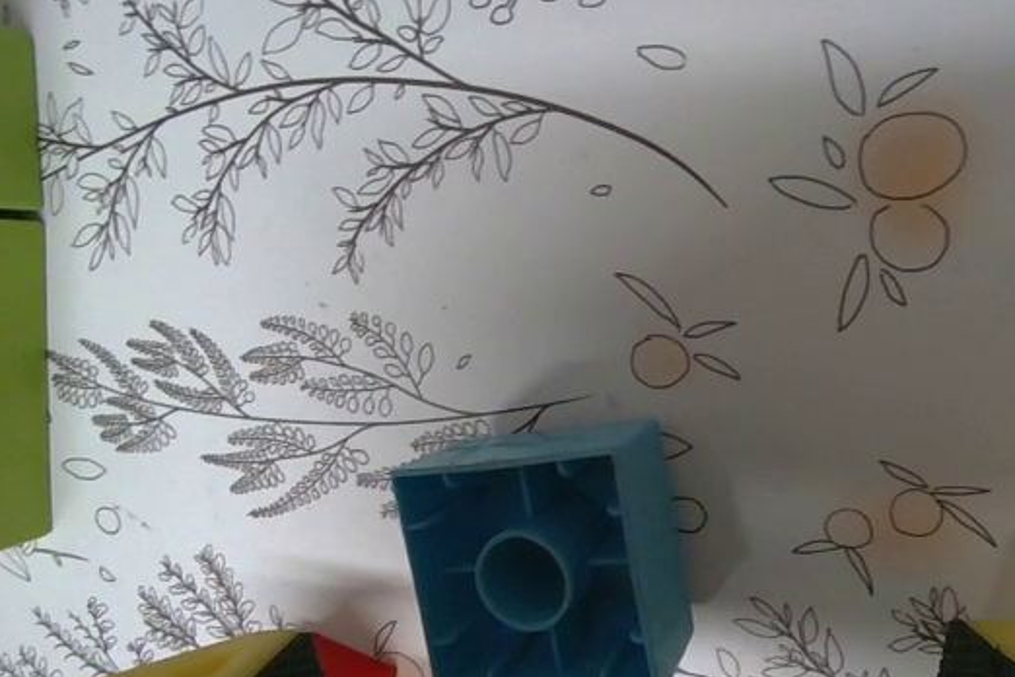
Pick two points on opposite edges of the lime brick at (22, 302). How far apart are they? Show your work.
True span: about 9.6 cm
Edges: (22, 34), (22, 541)
Span in the image = 541 - 34 = 507 px
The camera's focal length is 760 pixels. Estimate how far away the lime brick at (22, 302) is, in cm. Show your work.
Distance from the camera = focal length * true span / span in the image = 760 * 9.6 / 507 = 14.4 cm
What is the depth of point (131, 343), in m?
0.140
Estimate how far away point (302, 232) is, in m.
0.125
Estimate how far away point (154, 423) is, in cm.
14.1
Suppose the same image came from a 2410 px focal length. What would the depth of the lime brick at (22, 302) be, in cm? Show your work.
Distance from the camera = focal length * true span / span in the image = 2410 * 9.6 / 507 = 45.6 cm
